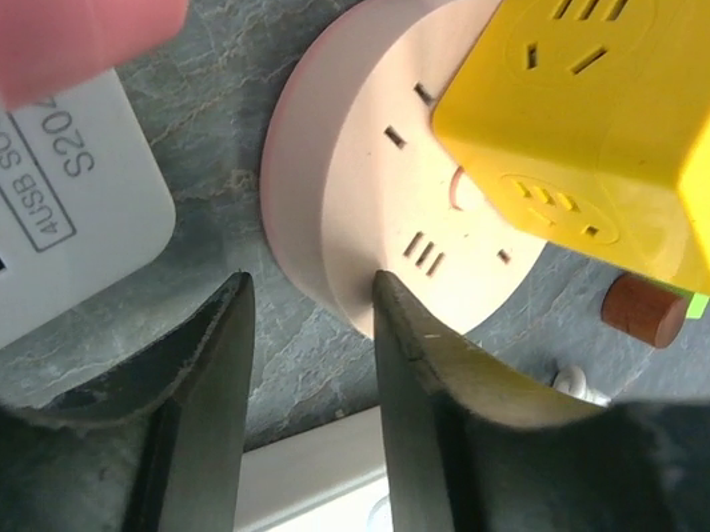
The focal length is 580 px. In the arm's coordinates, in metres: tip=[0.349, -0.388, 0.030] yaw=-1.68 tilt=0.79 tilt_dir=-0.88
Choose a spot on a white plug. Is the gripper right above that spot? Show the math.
White plug: at (374, 206)
Where the gripper would land: (311, 285)
Offset right in the picture ≈ 0.013 m
Offset up in the picture ≈ 0.022 m
Picture right, in the arm's axes = (cos(yaw), sin(yaw)) = (cos(-1.68), sin(-1.68)) = (-0.109, -0.994)
Picture up, in the arm's axes = (-sin(yaw), cos(yaw)) = (0.994, -0.109)
Move = offset right × picture right + offset up × picture up = 0.013 × (-0.109, -0.994) + 0.022 × (0.994, -0.109) = (0.020, -0.015) m
New position = tip + move = (0.349, -0.388) + (0.020, -0.015) = (0.369, -0.403) m
Length of the move = √(0.020² + (-0.015)²) = 0.025 m
Lined up (within 0.02 m)? 0.025 ≥ 0.02, so no
